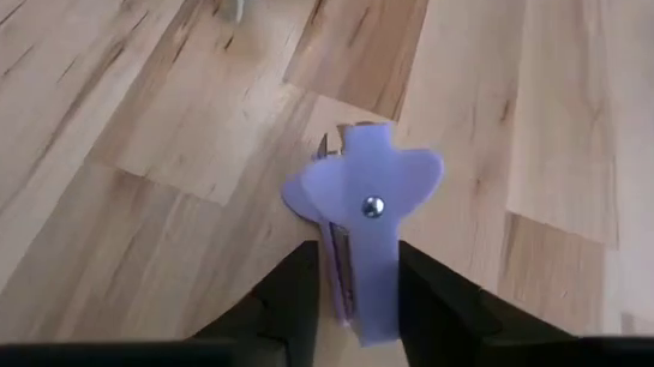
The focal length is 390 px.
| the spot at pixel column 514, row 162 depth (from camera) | 146 mm |
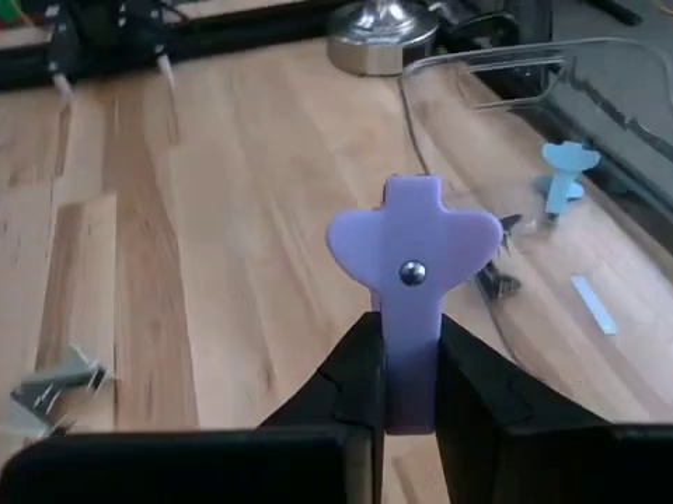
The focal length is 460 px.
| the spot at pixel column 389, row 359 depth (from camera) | 92 mm |
